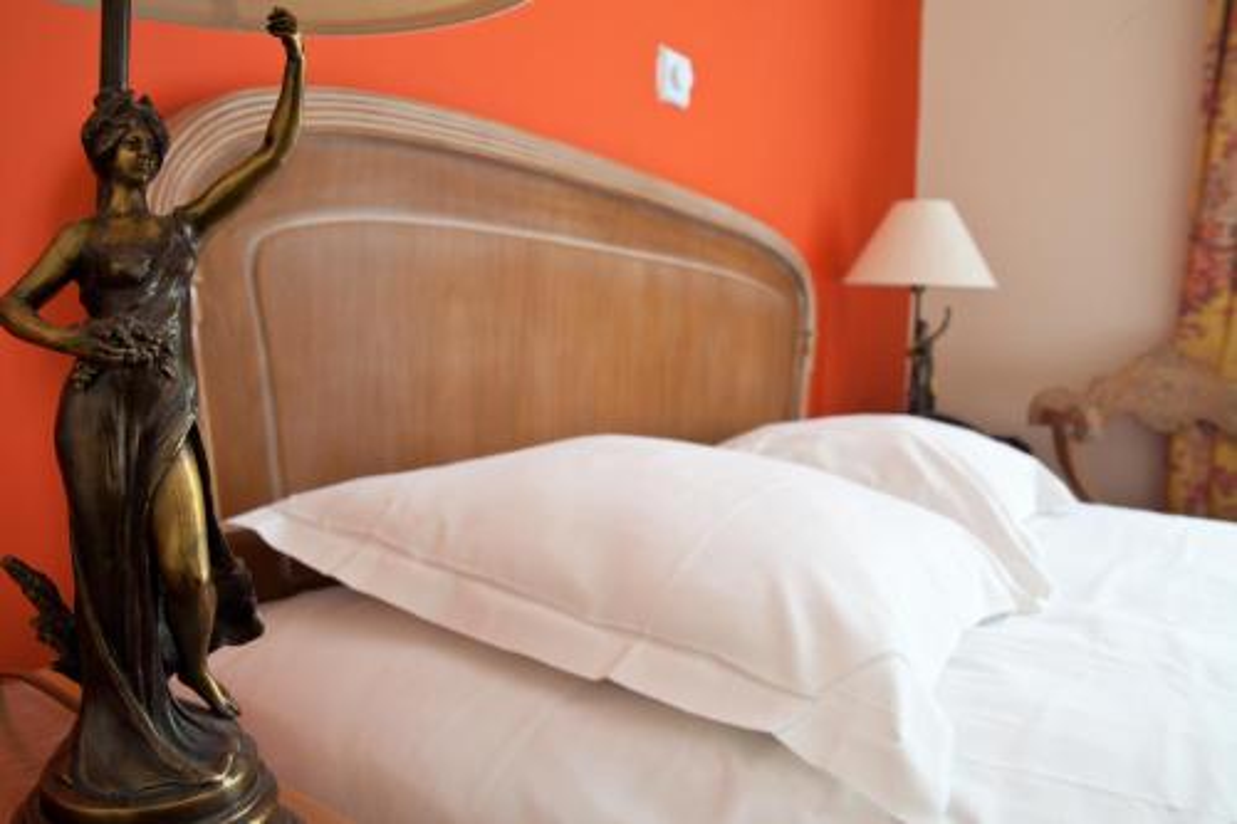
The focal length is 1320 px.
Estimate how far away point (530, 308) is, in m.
1.946
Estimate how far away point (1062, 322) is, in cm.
329.8
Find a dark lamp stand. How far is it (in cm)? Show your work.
Position in the image: (924, 360)
Edge pixels: (921, 414), (924, 288)
Size in pixels = sqrt((924 - 921)^2 + (414 - 288)^2) = 126 px
Actual size ≈ 29.7 cm
Depth = focal length * actual size / size in pixels = 1320 * 29.7 / 126 = 311.1 cm
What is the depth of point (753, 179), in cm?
263.2
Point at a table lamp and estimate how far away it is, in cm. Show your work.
Position in the image: (919, 268)
Edge pixels: (921, 199), (924, 414)
Size in pixels = sqrt((924 - 921)^2 + (414 - 199)^2) = 215 px
Actual size ≈ 46.8 cm
Depth = focal length * actual size / size in pixels = 1320 * 46.8 / 215 = 287.3 cm
